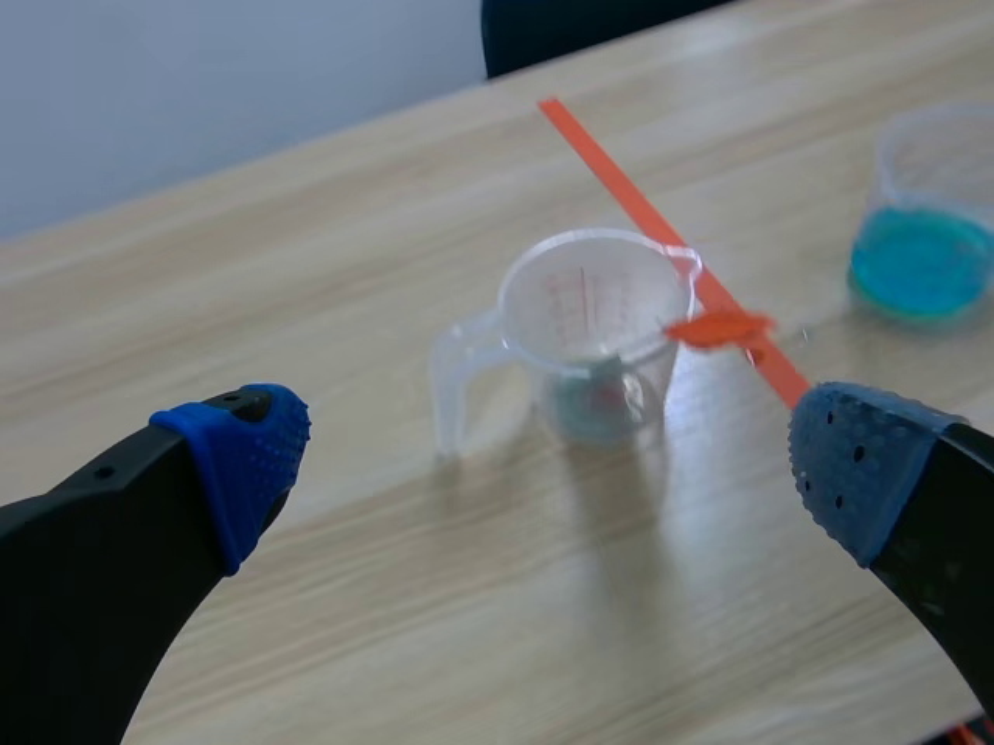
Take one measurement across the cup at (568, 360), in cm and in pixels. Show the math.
Actual size: about 11.2 cm
Endpoints: (560, 234), (574, 440)
Size in pixels = sqrt((574 - 560)^2 + (440 - 234)^2) = 206 px
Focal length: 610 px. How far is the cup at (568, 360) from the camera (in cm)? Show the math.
Depth = focal length * actual size / size in pixels = 610 * 11.2 / 206 = 33.2 cm
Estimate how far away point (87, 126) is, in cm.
71.3
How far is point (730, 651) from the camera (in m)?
0.273
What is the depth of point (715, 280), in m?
0.404
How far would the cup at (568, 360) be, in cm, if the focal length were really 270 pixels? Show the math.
Depth = focal length * actual size / size in pixels = 270 * 11.2 / 206 = 14.7 cm
